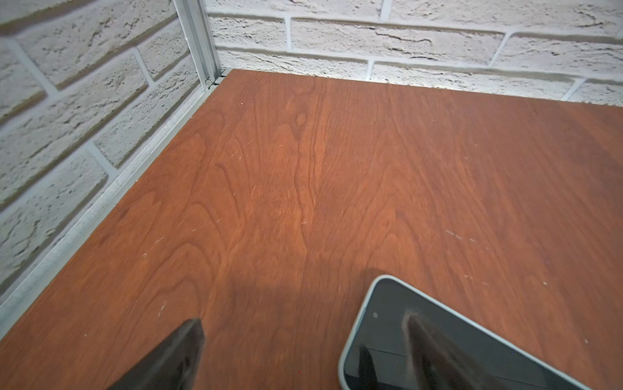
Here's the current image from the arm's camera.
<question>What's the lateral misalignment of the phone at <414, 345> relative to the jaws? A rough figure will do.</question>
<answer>Looks like 4 cm right.</answer>
